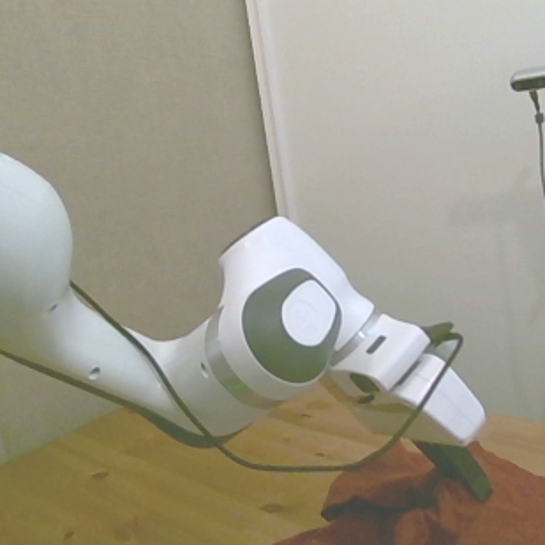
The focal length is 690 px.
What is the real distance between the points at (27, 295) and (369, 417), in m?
0.388
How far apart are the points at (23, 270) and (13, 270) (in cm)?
0.6
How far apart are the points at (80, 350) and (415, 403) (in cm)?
27.0
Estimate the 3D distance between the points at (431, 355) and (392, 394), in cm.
4.7
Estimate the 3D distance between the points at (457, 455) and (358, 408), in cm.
11.5
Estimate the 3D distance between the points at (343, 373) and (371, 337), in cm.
4.0
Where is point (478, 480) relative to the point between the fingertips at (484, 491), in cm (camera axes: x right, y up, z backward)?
-0.8, 1.4, 1.3
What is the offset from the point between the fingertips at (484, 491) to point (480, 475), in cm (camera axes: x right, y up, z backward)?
-0.6, 1.9, 1.2
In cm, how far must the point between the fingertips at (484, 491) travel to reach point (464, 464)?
4.5
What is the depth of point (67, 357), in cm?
52.3
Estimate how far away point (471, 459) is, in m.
0.670
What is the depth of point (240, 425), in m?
0.584
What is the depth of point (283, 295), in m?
0.542
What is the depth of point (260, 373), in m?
0.524
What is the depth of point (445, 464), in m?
0.675
